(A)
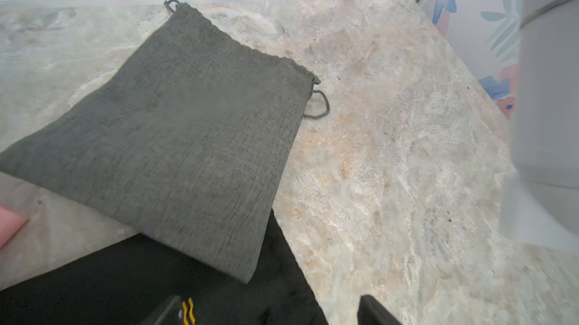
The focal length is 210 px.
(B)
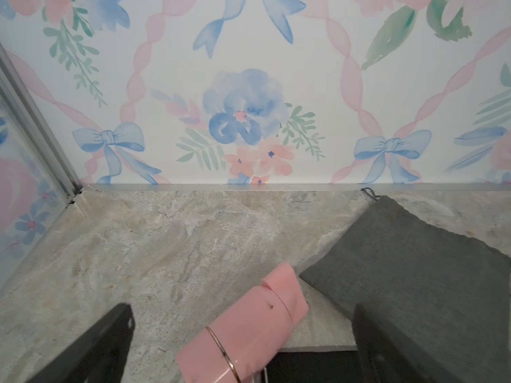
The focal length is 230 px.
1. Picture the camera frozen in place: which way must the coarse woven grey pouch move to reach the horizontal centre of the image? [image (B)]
Left
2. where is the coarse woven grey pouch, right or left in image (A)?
Left
